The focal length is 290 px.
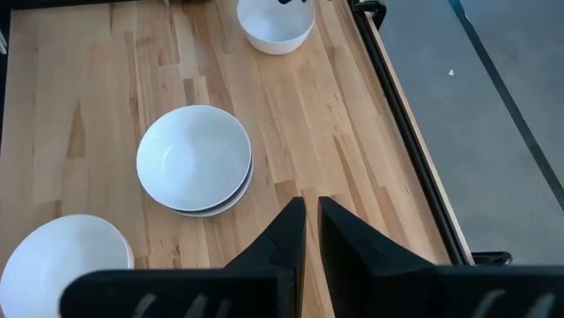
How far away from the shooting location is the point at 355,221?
8.2 cm

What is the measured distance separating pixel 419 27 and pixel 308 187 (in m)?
1.896

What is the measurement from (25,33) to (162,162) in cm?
44.7

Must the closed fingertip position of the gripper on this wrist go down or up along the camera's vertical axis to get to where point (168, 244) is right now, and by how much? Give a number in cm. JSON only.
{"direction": "down", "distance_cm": 12.1}

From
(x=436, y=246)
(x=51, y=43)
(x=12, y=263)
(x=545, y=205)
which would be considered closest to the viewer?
(x=12, y=263)

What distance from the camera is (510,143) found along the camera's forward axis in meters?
1.671

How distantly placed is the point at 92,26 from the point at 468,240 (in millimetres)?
1703

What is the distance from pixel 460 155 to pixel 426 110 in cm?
31.6

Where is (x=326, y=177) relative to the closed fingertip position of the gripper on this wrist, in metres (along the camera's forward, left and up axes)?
(0.435, -0.063, -0.014)

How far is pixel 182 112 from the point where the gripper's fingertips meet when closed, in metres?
0.363

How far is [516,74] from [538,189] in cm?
79.6

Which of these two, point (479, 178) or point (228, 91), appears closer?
point (228, 91)

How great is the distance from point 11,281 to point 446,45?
7.488ft

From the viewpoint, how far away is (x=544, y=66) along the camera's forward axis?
6.331 ft

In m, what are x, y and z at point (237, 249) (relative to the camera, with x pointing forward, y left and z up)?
(0.482, 0.084, -0.151)

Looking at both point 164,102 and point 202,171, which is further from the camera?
point 164,102

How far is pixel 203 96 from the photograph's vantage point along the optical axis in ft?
1.882

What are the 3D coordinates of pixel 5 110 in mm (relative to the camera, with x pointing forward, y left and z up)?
(518, 515, 89)

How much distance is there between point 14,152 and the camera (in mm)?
494

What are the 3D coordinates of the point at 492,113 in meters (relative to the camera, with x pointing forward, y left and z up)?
(1.734, -1.250, 0.282)

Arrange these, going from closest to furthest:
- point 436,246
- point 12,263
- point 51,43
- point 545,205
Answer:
point 12,263
point 436,246
point 51,43
point 545,205

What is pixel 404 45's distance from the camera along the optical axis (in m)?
1.855

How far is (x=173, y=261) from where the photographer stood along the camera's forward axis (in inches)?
18.26

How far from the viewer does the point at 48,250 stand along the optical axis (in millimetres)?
418

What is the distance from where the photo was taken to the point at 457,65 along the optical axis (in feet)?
6.049

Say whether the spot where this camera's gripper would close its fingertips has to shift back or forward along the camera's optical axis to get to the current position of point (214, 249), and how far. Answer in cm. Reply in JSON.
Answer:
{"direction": "forward", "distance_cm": 36.9}

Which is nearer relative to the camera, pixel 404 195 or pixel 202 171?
pixel 202 171
